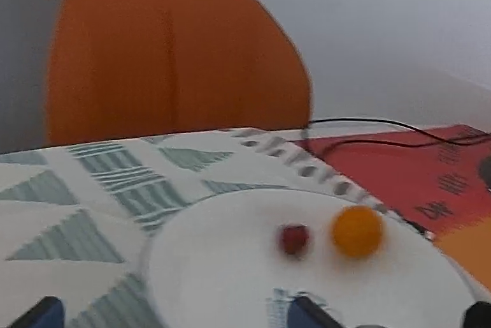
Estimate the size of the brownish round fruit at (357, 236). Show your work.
Actual size ≈ 3.6 cm
Opposite edges: (357, 206), (357, 258)
Size in the image = 258 - 206 = 52 px
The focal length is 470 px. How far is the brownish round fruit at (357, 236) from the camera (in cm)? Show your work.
Distance = focal length × actual size / size in the image = 470 × 3.6 / 52 = 32.5 cm
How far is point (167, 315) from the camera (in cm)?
22.4
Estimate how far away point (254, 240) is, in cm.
32.4
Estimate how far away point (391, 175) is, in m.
0.503
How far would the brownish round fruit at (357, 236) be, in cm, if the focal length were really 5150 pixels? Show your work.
Distance = focal length × actual size / size in the image = 5150 × 3.6 / 52 = 356.5 cm
